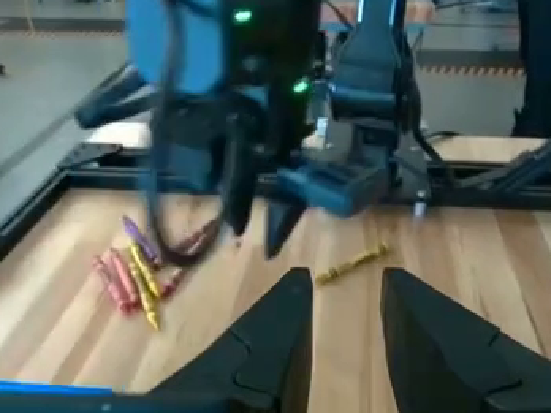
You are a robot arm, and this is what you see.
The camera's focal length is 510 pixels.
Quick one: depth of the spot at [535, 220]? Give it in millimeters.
Its depth is about 536mm.
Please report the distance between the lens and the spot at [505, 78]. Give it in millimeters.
The spot at [505, 78] sits about 3280mm away.
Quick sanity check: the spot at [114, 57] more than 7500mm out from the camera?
no
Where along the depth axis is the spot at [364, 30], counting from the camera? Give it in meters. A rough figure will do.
Roughly 0.49m from the viewpoint.
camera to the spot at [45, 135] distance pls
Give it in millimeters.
Depth: 2830mm.
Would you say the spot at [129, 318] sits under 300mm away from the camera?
no
